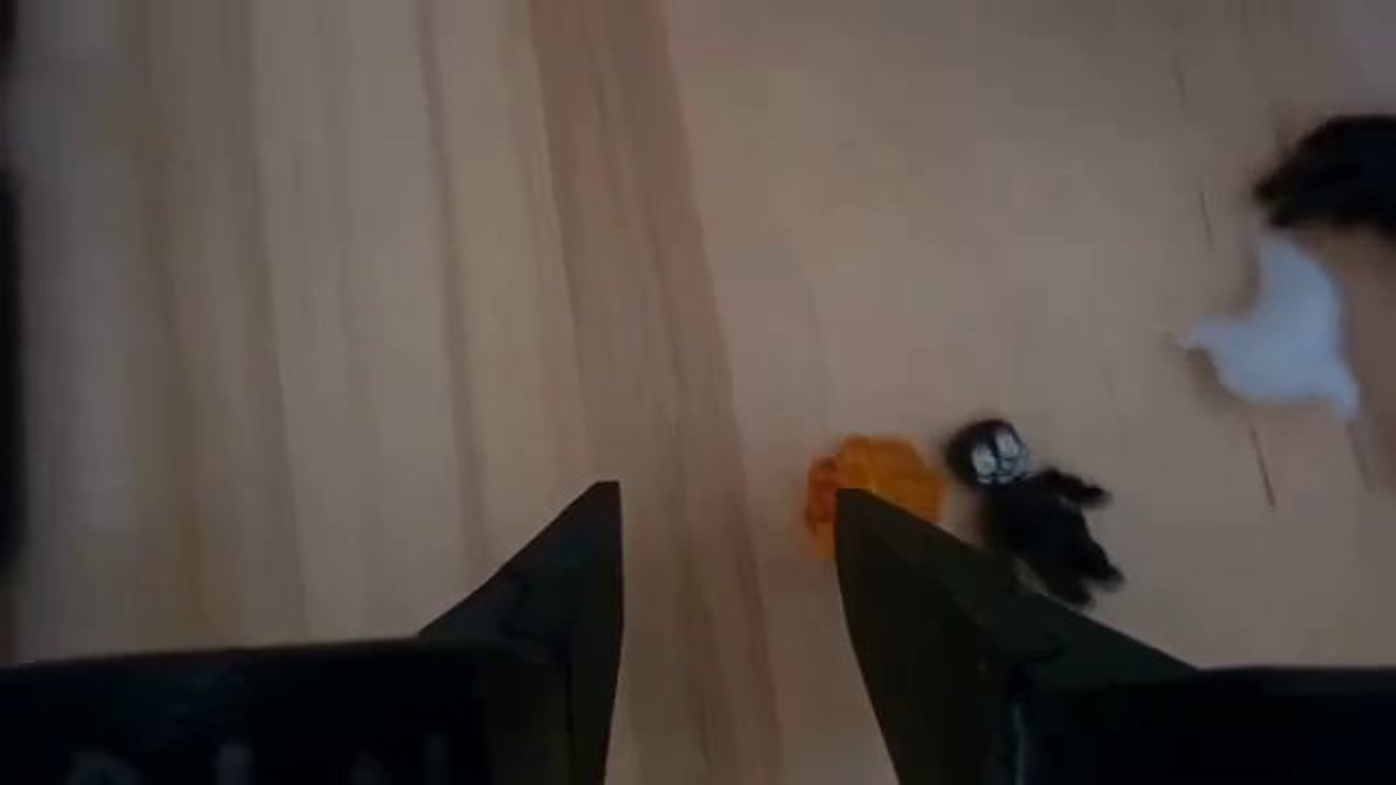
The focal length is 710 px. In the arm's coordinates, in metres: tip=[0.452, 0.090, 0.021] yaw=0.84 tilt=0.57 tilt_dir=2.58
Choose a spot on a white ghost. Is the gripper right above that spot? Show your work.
White ghost: pixel (1272, 347)
Where the gripper would land: (770, 526)
Offset right in the image ~ 0.088 m
Offset up in the image ~ 0.029 m
Image right, in the arm's axes = (cos(yaw), sin(yaw)) = (cos(0.84), sin(0.84)) = (0.667, 0.745)
Image up, in the arm's axes = (-sin(yaw), cos(yaw)) = (-0.745, 0.667)
Move = offset right * image right + offset up * image up = 0.088 * (0.667, 0.745) + 0.029 * (-0.745, 0.667) = (0.037, 0.085) m
Target = tip + move = (0.452, 0.090) + (0.037, 0.085) = (0.489, 0.175) m
Length of the move = sqrt(0.037**2 + 0.085**2) = 0.093 m
Lined up (within 0.02 m)? 0.093 >= 0.02, so no
